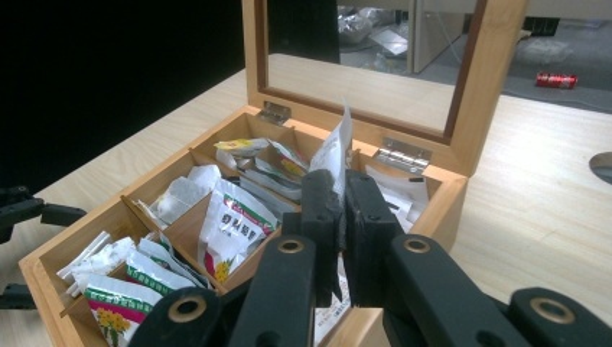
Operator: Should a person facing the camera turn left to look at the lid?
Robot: yes
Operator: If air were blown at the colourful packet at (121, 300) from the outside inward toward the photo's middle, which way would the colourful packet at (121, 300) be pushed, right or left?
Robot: right
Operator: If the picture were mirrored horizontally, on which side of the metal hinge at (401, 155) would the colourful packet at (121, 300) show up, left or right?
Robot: right
